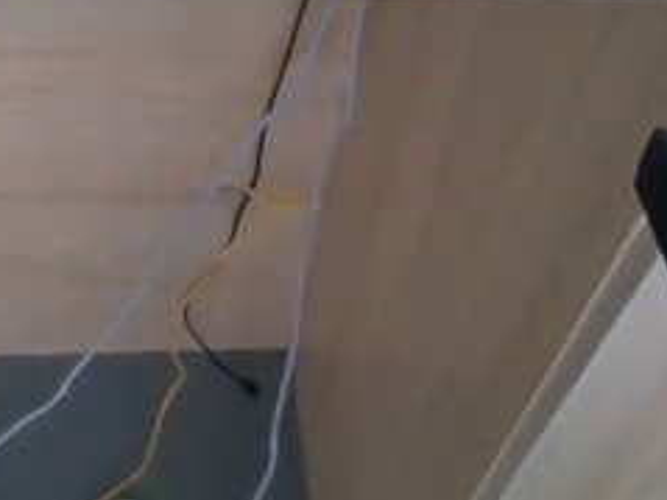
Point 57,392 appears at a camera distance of 1136 mm.
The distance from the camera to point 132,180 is 960 mm.
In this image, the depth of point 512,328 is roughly 569 mm.
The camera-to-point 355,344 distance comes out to 906 mm.
